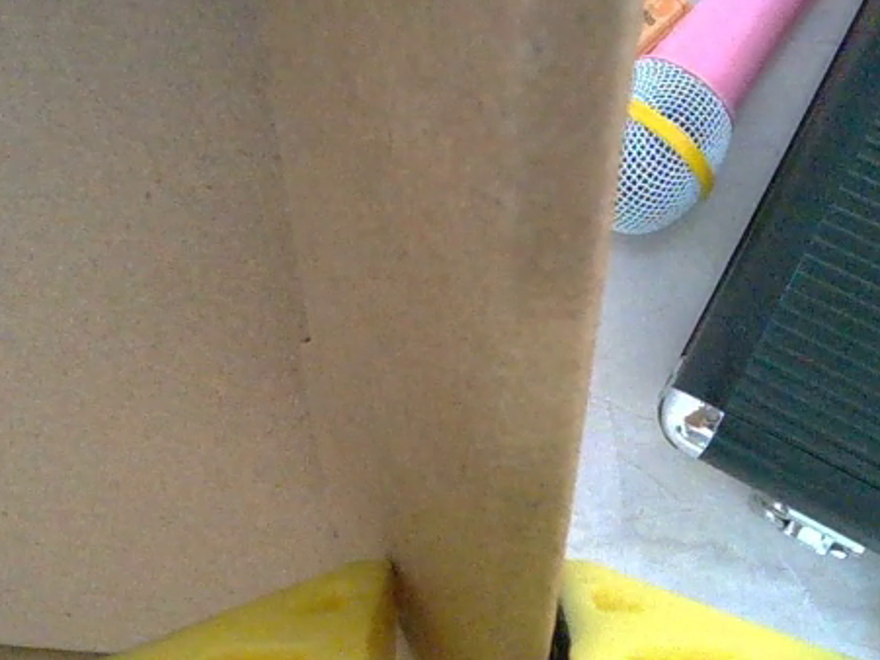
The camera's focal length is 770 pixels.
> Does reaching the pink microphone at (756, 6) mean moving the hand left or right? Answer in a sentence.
The answer is right.
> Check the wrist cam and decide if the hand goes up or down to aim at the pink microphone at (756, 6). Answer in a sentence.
Head up to aim at the pink microphone at (756, 6).
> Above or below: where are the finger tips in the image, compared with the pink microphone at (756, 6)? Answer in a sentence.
In the image, the finger tips are below the pink microphone at (756, 6).
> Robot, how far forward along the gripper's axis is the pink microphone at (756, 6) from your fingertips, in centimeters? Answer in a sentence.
That'd be 19.5 cm.
